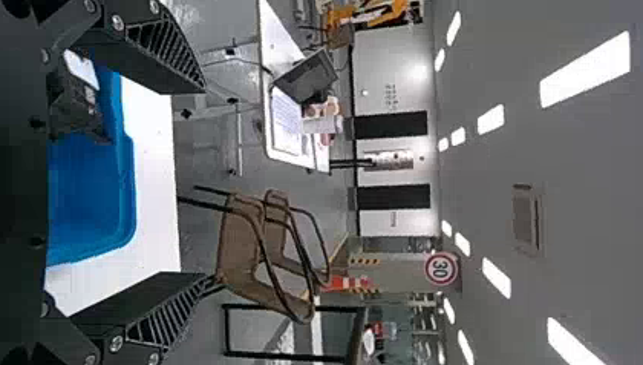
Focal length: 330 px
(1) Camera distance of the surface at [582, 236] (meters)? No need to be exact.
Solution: 2.8 m
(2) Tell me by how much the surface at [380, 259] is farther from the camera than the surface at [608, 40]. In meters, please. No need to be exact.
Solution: 5.8 m
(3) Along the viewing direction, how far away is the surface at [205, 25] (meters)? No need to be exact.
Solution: 2.1 m
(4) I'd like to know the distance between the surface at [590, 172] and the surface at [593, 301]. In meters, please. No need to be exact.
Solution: 1.1 m
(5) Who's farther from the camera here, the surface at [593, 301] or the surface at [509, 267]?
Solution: the surface at [509, 267]
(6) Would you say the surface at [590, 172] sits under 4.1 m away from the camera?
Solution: yes
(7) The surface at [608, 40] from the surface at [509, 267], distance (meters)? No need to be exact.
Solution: 3.2 m
